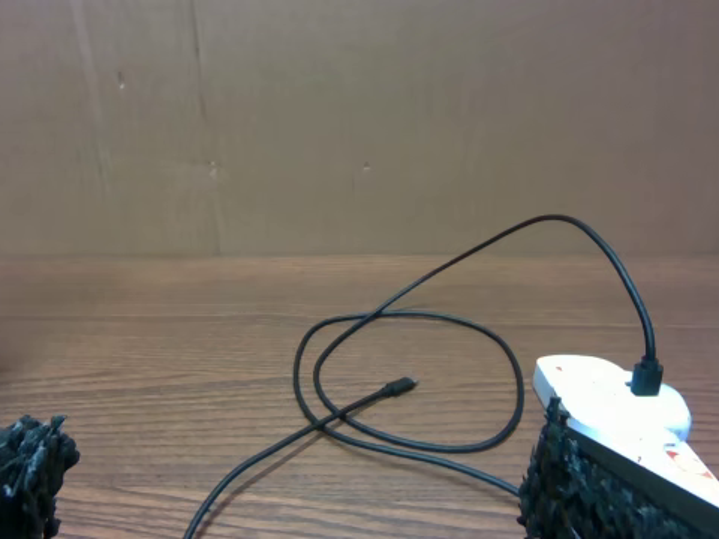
Q1. Nudging the black plug near 647,373 so it sits further from the image's vertical centre line means moving it which way, right or left?
A1. right

Q2. Relative to the black plug near 647,373, is the camera's pointing error a rightward one?
A2. no

